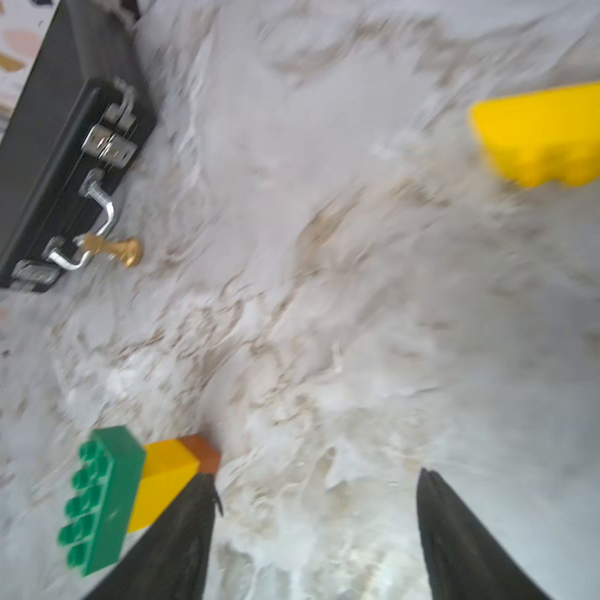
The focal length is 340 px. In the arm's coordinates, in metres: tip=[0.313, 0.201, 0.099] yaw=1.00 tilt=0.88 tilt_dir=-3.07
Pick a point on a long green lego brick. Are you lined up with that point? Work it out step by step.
Long green lego brick: pixel (106, 480)
Where the gripper would land, going straight down: (423, 441)
Offset right in the image: about -0.142 m
Offset up in the image: about -0.022 m
Image right, in the arm's axes = (cos(yaw), sin(yaw)) = (cos(1.00), sin(1.00)) = (0.540, 0.841)
Image up, in the arm's axes = (-sin(yaw), cos(yaw)) = (-0.841, 0.540)
Move = offset right * image right + offset up * image up = -0.142 * (0.540, 0.841) + (-0.022) * (-0.841, 0.540) = (-0.058, -0.131) m
New position = tip + move = (0.313, 0.201) + (-0.058, -0.131) = (0.255, 0.070) m
Distance to move = sqrt((-0.058)^2 + (-0.131)^2) = 0.143 m
Lined up (within 0.02 m)? 0.143 >= 0.02, so no
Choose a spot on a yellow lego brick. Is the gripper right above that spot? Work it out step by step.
Yellow lego brick: pixel (172, 463)
Where the gripper would land, going straight down: (423, 441)
Offset right in the image: about -0.149 m
Offset up in the image: about -0.023 m
Image right, in the arm's axes = (cos(yaw), sin(yaw)) = (cos(1.00), sin(1.00)) = (0.540, 0.841)
Image up, in the arm's axes = (-sin(yaw), cos(yaw)) = (-0.841, 0.540)
Move = offset right * image right + offset up * image up = -0.149 * (0.540, 0.841) + (-0.023) * (-0.841, 0.540) = (-0.061, -0.138) m
New position = tip + move = (0.313, 0.201) + (-0.061, -0.138) = (0.252, 0.063) m
Distance to move = sqrt((-0.061)^2 + (-0.138)^2) = 0.151 m
Lined up (within 0.02 m)? 0.151 >= 0.02, so no
